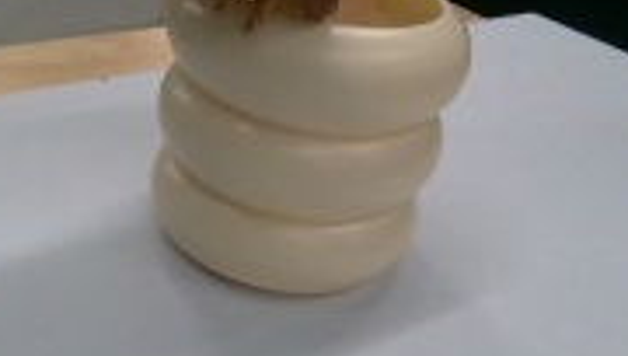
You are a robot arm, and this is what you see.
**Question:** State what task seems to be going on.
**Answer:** The cream ringed object seems to be being grasped or handled from above.

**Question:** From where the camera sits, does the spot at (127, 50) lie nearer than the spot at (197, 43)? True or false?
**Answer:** false

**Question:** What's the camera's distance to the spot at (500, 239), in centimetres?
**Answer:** about 33.5 centimeters

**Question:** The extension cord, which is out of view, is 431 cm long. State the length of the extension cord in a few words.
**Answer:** 431 cm

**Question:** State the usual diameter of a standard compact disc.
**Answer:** A standard compact disc is 12 centimetres in diameter.

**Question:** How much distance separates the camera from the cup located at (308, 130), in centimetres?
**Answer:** about 23.7 centimeters

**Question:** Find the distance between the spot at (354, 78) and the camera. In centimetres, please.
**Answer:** about 22.8 centimeters

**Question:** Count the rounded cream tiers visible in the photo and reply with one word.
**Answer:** Three

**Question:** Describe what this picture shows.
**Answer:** A glossy cream-coloured object made of three stacked rounded rings stands on a white surface, with something brownish at its top edge.

